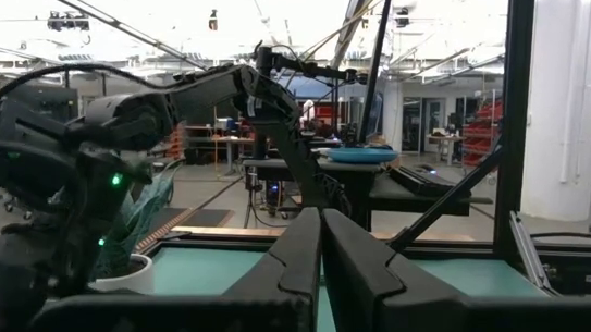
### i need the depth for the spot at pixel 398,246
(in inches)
37.3

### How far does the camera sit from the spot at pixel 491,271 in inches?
32.7

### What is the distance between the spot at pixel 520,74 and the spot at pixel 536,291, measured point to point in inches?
18.2

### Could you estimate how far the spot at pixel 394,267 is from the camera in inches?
2.7

